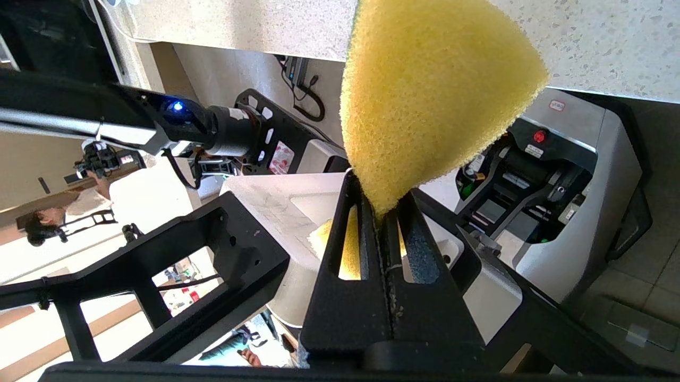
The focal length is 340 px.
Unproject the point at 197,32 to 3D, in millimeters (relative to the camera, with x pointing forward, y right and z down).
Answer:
(667, -281, -309)

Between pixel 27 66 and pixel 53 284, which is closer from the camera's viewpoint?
pixel 53 284

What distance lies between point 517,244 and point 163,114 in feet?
3.468

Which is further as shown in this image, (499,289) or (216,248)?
(499,289)

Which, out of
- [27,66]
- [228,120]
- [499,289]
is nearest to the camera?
[499,289]

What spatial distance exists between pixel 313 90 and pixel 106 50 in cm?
94.5

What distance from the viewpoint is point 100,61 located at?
46.73 inches

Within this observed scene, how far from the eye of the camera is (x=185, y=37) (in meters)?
0.719

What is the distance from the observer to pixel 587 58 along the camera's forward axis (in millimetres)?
236

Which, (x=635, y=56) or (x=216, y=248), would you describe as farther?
(x=216, y=248)

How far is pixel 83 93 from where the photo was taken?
393 millimetres

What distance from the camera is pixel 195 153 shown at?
56.2 centimetres

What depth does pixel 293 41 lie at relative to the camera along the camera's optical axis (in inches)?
18.29

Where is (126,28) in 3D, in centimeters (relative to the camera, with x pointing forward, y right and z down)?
(102.2, -64.3, -48.5)

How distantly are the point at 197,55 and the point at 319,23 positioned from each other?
261.3 cm

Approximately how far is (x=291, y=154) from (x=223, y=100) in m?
2.268

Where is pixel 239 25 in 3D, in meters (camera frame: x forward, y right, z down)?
(0.549, -0.163, -0.265)

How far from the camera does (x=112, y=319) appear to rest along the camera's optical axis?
10.163 ft

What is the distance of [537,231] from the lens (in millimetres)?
1066

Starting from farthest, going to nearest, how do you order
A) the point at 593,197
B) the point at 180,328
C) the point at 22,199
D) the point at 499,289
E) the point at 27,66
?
the point at 22,199 > the point at 27,66 > the point at 593,197 > the point at 499,289 > the point at 180,328

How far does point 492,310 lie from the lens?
378 mm

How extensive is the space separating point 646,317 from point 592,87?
1.146 meters

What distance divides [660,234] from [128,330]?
362.2 centimetres
